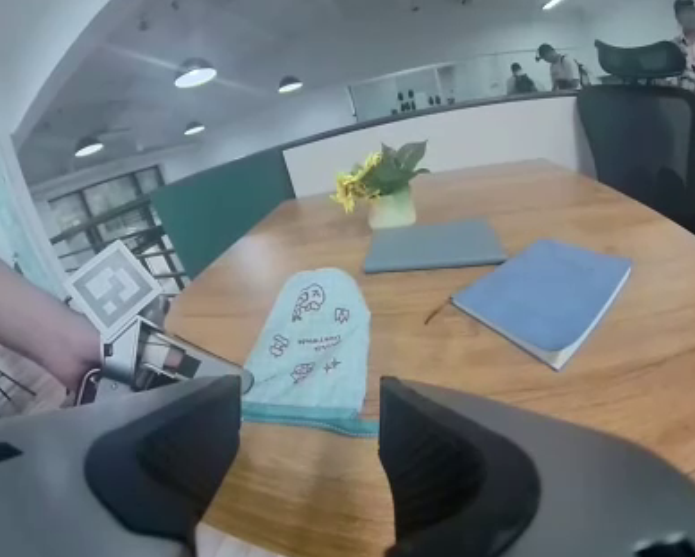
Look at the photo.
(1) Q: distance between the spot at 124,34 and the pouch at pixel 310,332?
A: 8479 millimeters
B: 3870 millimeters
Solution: B
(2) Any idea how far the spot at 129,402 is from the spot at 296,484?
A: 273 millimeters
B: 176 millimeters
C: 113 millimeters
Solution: B
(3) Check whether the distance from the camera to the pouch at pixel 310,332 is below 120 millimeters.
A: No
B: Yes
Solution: A
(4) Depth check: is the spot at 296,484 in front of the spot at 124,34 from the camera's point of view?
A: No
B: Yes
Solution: B
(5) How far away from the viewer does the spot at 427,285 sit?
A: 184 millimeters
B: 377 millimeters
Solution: B
